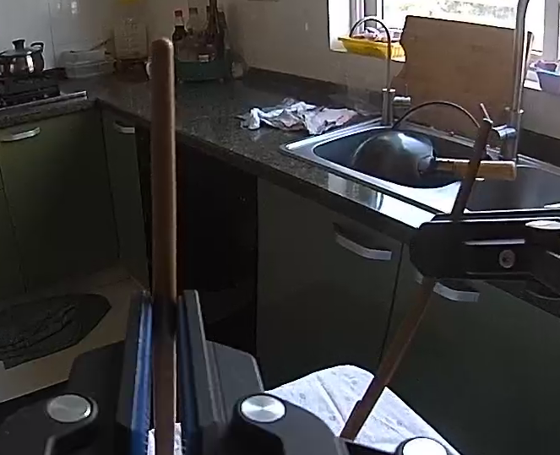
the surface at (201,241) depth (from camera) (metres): 1.5
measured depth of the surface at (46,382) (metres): 1.5
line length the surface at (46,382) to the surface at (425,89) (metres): 1.5
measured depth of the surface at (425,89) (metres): 1.3
